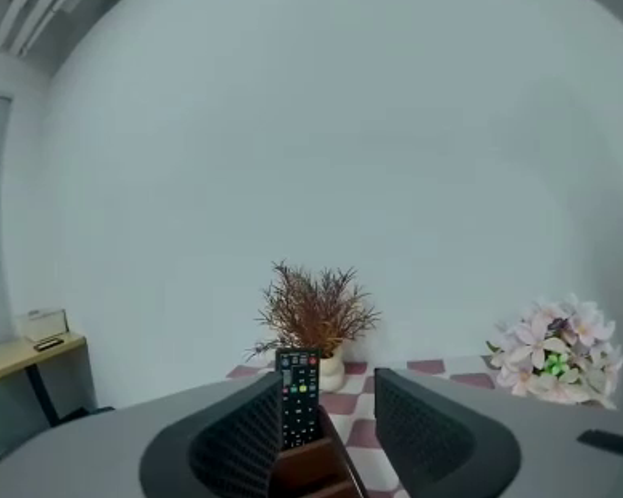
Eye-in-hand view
What distance separates point column 330, row 300 from the camera? (Unit: millimeters) -> 496 mm.
What distance separates point column 133, row 88 from the camera? (Unit: millimeters) -> 742 mm.
What distance separates point column 433, row 71 from the camera? (Unit: millimeters) -> 440 mm.
What distance separates point column 439, row 207 from the camera? (Unit: millimeters) -> 464 mm.
What distance separates point column 223, row 151 from the camera? (Unit: millimeters) -> 618 mm.
What distance separates point column 373, row 160 from the camera? (Unit: millimeters) -> 500 mm.
